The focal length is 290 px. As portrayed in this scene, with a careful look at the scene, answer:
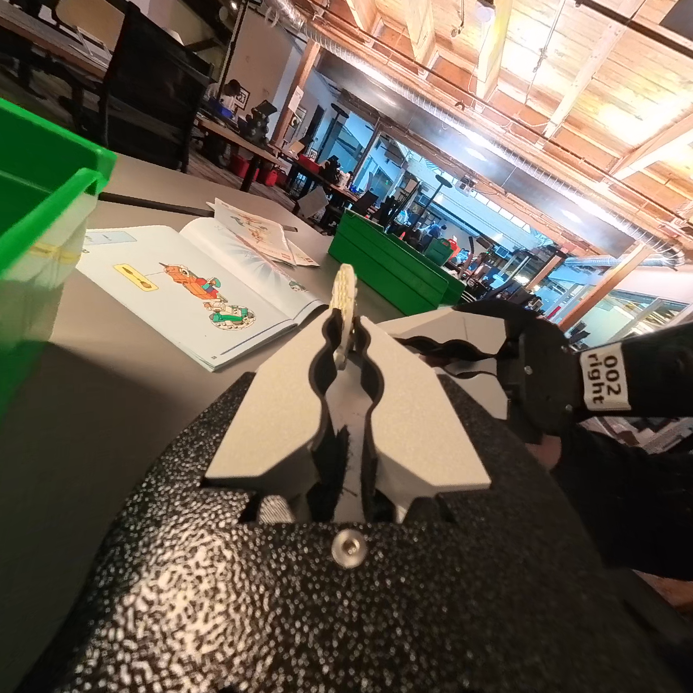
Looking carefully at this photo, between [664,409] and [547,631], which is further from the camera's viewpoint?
[664,409]

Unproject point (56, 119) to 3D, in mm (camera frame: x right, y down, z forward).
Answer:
(-2539, -1987, 2542)

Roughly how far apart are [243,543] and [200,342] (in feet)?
0.62

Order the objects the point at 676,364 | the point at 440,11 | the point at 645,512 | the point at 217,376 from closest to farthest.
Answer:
1. the point at 676,364
2. the point at 217,376
3. the point at 645,512
4. the point at 440,11

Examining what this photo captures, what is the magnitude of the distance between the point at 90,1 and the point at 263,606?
2794mm

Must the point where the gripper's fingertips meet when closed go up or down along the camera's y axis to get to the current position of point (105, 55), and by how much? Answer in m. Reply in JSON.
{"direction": "up", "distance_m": 1.735}

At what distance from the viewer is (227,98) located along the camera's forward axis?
4398mm

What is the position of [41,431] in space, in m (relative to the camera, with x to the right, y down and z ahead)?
(-0.130, 0.036, 0.123)

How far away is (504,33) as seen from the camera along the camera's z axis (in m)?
3.63

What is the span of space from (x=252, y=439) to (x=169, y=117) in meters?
2.32

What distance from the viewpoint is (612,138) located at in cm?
412.2

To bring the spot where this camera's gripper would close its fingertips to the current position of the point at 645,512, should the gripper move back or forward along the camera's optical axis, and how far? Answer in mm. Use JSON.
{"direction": "forward", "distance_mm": 95}

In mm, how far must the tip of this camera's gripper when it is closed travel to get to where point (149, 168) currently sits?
514

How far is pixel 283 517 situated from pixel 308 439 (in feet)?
0.06

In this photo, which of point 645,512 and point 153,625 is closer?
point 153,625

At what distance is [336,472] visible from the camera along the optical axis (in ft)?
0.62

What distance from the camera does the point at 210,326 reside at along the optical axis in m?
0.23

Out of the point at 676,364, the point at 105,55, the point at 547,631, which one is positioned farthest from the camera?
the point at 105,55

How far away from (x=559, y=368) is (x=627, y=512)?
17.4cm

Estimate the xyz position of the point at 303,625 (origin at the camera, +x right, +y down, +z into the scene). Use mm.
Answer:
(-6, 40, 41)

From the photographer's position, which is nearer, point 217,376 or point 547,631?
point 547,631

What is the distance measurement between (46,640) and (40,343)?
0.388ft

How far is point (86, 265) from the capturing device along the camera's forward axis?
214 millimetres

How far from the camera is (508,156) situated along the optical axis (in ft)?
15.97

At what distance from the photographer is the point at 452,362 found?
208 millimetres

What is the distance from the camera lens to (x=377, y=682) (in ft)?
0.12

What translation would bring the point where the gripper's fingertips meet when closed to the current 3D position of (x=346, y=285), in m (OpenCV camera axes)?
(0.000, -0.015, -0.007)
